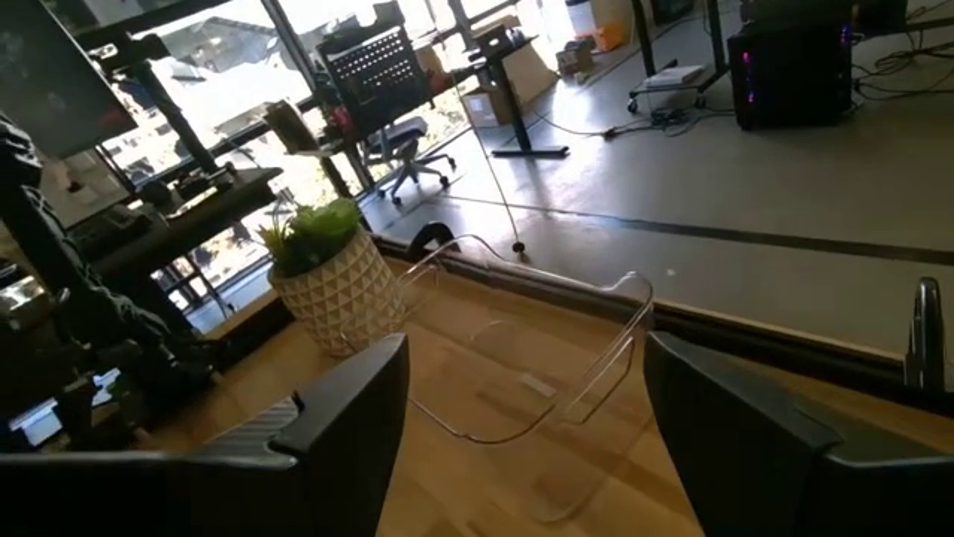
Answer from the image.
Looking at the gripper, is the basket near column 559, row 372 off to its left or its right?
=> right
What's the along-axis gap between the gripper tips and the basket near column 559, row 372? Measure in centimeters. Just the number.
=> 29.5
